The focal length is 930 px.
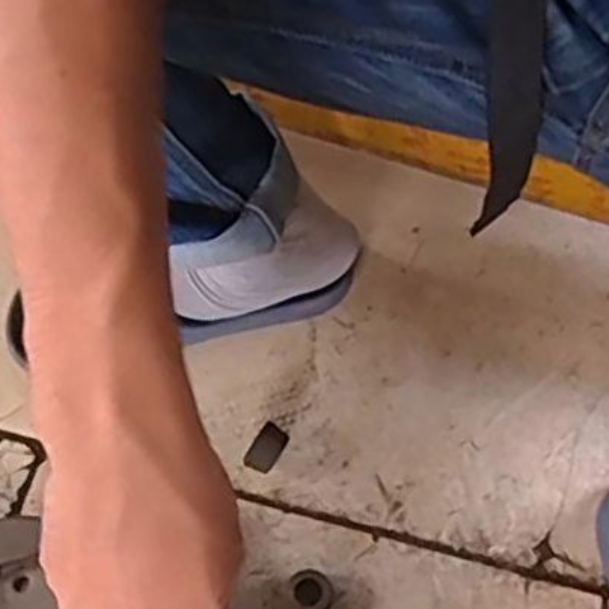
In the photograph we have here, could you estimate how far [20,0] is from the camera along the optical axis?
0.901 feet

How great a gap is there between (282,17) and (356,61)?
4.7 cm

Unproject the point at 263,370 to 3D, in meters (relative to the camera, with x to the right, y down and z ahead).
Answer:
(-0.031, 0.049, 0.695)

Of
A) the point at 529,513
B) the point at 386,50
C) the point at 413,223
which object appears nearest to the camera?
the point at 386,50

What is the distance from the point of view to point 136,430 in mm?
297

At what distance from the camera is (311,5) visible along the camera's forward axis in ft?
1.325

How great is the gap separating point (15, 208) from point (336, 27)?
0.604 feet

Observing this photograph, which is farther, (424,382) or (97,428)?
(424,382)

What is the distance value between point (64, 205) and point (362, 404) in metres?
0.416

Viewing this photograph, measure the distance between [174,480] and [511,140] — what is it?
254mm

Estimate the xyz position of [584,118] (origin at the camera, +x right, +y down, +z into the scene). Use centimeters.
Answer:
(13.1, -8.7, 44.0)

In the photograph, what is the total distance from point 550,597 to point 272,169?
13.39 inches

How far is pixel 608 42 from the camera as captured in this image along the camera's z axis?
16.14 inches

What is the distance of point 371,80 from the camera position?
44.7 cm

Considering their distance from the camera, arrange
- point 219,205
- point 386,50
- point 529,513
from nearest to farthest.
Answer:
point 386,50 < point 219,205 < point 529,513

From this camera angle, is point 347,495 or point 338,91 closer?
point 338,91

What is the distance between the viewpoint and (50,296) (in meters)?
0.293

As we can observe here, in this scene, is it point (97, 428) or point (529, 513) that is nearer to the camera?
point (97, 428)

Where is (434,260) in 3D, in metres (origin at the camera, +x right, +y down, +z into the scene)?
(0.101, -0.034, 0.720)

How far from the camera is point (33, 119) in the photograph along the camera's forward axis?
286 mm

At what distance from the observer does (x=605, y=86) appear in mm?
425

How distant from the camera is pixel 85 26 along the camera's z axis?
27.9 cm

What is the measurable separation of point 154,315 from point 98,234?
0.031 metres
